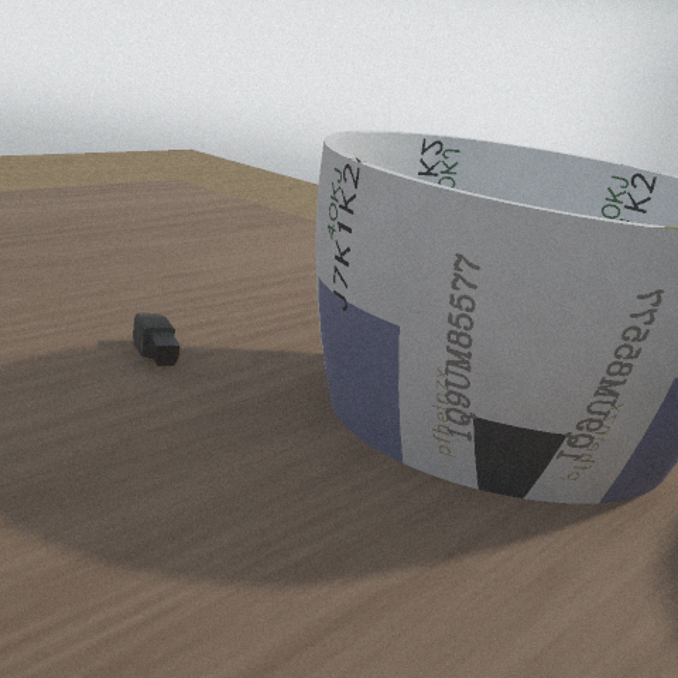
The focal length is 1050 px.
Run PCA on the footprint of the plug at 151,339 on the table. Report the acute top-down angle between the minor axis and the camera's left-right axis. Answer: 27°
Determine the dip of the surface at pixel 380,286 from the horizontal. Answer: 82°
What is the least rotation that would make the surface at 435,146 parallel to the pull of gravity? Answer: 2°
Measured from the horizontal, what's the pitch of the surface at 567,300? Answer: 85°
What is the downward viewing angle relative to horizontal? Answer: 18°
